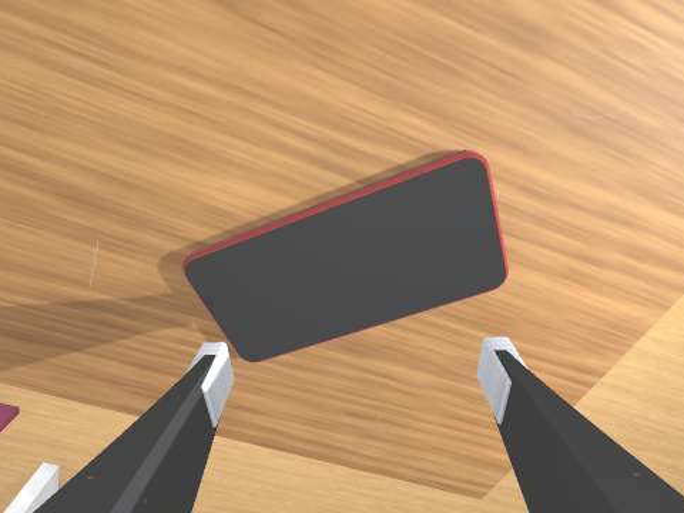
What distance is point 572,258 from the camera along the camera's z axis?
0.172 meters

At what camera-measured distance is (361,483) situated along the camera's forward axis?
4.750 feet

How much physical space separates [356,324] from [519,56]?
5.38 inches

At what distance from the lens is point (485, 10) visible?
126 mm

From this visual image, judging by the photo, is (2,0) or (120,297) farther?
(120,297)

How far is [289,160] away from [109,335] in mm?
145

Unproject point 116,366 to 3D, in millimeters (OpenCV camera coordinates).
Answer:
(-134, 66, 202)

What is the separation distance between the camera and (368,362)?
0.202 metres

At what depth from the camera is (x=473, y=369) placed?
20.5 centimetres

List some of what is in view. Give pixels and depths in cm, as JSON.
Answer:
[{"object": "phone", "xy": [355, 260], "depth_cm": 16.2}]

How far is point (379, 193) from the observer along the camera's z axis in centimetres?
14.8

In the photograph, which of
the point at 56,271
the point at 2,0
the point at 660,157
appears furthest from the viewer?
the point at 56,271

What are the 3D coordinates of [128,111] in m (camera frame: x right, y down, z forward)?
(-0.088, -0.060, 0.141)

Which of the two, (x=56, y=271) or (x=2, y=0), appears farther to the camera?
(x=56, y=271)

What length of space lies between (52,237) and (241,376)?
4.80 inches

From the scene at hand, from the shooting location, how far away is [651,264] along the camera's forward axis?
0.174 meters

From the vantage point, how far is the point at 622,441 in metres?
1.332
